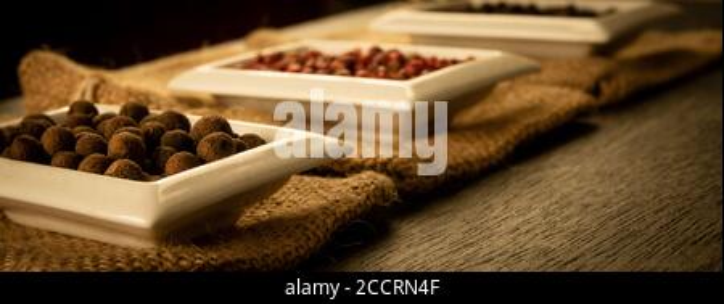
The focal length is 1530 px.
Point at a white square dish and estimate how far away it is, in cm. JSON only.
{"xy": [353, 86], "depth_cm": 40.6}
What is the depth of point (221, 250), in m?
0.324
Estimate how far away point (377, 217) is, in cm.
36.0
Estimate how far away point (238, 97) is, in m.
0.428
